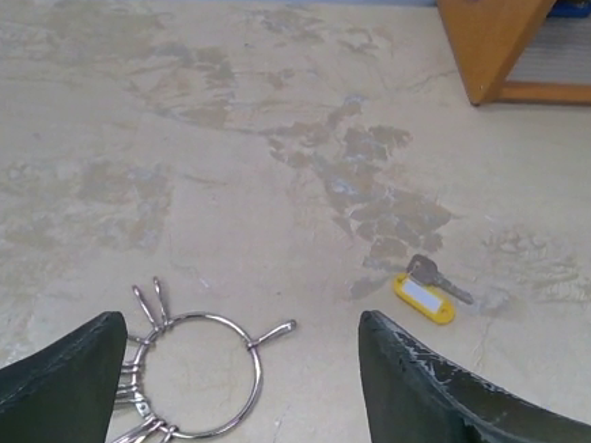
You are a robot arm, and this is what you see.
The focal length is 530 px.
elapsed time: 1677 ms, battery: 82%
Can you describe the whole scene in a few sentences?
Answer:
A pale, worn surface with patchy grey marks fills most of the view. A metal ring with several prongs or hooks lies at the lower left, and a key with a yellow tag lies at the right. Two dark gripper fingers reach in from the bottom, and part of an orange-brown object shows at the top right.
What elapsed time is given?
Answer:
The elapsed time given is 1677 ms.
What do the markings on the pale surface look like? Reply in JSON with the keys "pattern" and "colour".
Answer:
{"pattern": "irregular worn patches", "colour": "grey"}
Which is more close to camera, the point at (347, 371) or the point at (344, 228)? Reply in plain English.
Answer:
The point at (347, 371) is closer to the camera.
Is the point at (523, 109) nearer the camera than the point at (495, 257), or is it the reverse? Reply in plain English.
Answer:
I'd say the point at (495, 257).
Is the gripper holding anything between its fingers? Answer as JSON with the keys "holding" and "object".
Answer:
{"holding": false, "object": null}
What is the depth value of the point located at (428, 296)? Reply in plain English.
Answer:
Looks like 39.2 cm.
